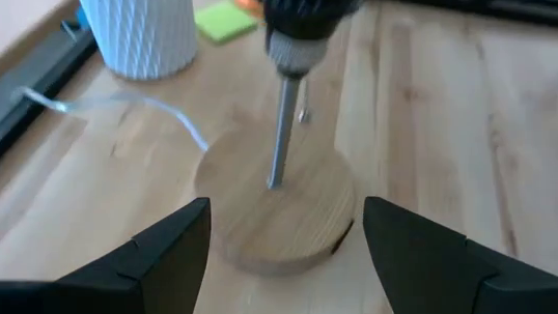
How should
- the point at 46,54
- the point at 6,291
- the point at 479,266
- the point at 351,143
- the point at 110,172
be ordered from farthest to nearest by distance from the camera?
the point at 46,54 → the point at 351,143 → the point at 110,172 → the point at 479,266 → the point at 6,291

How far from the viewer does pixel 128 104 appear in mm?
373

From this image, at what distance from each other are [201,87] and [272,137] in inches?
5.08

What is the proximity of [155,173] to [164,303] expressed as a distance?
275mm

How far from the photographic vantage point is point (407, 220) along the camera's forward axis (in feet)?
0.29

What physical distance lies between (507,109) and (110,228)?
46.5 cm

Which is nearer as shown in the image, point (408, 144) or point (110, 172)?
point (110, 172)

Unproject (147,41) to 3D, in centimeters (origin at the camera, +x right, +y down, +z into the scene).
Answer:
(-14.2, -12.4, 35.3)

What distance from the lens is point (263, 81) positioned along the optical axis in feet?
1.36

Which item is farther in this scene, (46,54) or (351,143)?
(46,54)

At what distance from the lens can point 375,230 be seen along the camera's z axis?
99 millimetres

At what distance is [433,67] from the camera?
1.508 feet

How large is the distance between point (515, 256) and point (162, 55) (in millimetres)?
404

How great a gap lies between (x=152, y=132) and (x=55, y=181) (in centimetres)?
10.3

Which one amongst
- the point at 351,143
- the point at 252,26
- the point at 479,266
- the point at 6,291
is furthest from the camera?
the point at 252,26

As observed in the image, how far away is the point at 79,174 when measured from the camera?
313mm

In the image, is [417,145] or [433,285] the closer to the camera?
[433,285]

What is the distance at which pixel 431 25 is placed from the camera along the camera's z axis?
0.52 meters

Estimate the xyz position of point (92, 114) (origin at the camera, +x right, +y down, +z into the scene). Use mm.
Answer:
(-207, -47, 360)

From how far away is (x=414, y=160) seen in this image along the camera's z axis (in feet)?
1.19

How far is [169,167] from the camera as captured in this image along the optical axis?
329mm

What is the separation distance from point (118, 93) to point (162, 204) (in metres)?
0.16

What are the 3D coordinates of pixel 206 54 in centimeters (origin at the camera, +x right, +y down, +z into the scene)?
(-9.5, -13.5, 43.6)
